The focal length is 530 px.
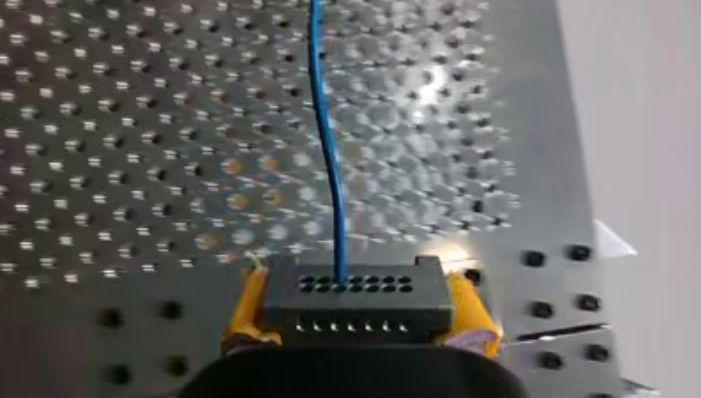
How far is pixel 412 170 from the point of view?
314 millimetres

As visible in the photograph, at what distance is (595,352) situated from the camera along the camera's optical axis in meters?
0.318

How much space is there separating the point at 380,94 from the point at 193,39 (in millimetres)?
110

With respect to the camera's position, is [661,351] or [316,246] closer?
[316,246]

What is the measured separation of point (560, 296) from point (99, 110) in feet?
0.935

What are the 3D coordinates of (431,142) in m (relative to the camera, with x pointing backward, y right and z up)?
(-0.317, 0.048, 0.034)

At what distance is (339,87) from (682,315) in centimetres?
27.1

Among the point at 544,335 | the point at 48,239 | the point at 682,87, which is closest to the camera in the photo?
the point at 48,239

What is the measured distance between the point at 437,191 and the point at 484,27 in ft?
0.346

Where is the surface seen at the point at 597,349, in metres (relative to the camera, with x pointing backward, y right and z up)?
(-0.318, 0.148, -0.090)

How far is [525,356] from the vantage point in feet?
1.022

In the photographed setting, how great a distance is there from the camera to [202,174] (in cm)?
29.9

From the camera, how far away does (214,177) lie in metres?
0.298

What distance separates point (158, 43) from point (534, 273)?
255 millimetres

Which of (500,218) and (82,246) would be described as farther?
(500,218)

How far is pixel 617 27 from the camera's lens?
0.343m

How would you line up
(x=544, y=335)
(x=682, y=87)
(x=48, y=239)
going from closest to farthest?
(x=48, y=239), (x=544, y=335), (x=682, y=87)

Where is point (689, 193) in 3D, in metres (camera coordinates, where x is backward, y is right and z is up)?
(-0.353, 0.223, 0.003)

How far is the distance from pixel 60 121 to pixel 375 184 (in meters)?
0.175

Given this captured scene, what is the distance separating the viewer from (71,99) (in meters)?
0.290

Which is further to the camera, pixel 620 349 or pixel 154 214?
pixel 620 349

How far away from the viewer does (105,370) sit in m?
0.281

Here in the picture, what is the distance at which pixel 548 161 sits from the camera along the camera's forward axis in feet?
1.070
